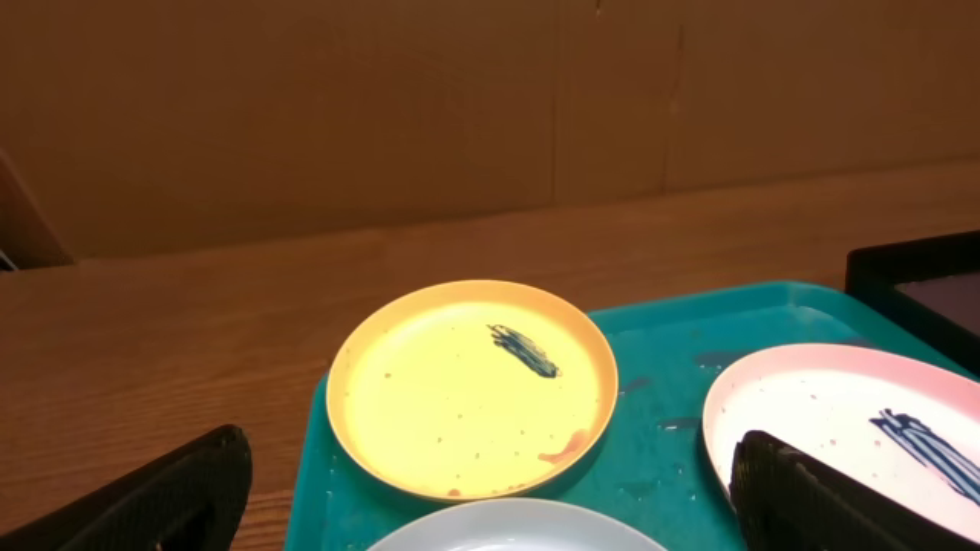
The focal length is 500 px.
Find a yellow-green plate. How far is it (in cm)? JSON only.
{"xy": [475, 383], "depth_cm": 33.9}
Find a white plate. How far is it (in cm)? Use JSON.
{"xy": [852, 403], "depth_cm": 30.7}
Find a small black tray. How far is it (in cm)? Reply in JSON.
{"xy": [896, 270], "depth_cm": 40.3}
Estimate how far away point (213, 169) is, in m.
0.575
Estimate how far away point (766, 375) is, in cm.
32.6
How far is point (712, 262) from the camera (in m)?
0.480
